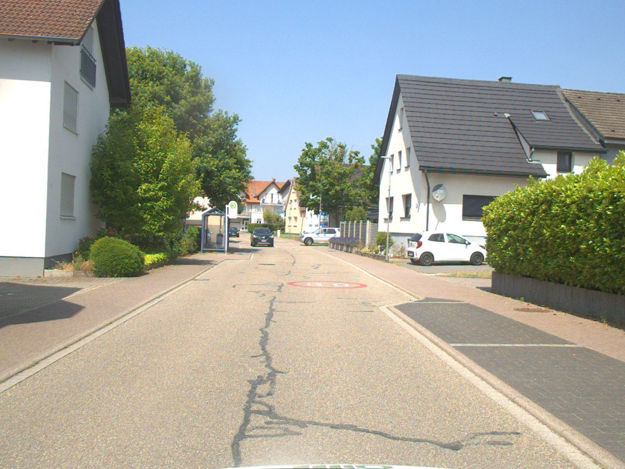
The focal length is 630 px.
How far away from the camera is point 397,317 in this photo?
460 inches

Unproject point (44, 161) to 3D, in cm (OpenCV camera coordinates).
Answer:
(-766, -200, 1801)

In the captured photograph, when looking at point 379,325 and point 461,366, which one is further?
point 379,325

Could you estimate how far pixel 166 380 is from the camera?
664 cm

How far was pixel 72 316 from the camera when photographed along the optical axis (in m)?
10.6

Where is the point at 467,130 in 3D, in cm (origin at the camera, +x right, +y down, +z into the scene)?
(814, -518, 3309)

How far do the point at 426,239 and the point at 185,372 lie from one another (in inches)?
893

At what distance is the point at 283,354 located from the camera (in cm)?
792

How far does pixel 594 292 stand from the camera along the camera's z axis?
1219 cm

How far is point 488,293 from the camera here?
16157 mm

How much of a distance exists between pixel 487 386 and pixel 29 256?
15.1 m

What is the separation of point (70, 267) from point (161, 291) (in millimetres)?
4744

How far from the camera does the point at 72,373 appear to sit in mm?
6770

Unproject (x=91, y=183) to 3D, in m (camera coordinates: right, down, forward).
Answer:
(-8.34, -1.82, 23.77)

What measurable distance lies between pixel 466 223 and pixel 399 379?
2591 centimetres

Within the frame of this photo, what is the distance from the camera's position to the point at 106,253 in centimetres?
1851

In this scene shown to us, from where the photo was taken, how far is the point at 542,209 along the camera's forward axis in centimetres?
1334

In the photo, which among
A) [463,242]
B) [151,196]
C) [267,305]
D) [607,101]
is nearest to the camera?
[267,305]

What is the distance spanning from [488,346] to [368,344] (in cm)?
162

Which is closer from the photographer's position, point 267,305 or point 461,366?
point 461,366

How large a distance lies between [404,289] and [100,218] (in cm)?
1218

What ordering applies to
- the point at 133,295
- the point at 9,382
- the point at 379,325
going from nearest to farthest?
the point at 9,382 → the point at 379,325 → the point at 133,295

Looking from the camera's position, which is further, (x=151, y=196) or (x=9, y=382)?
(x=151, y=196)
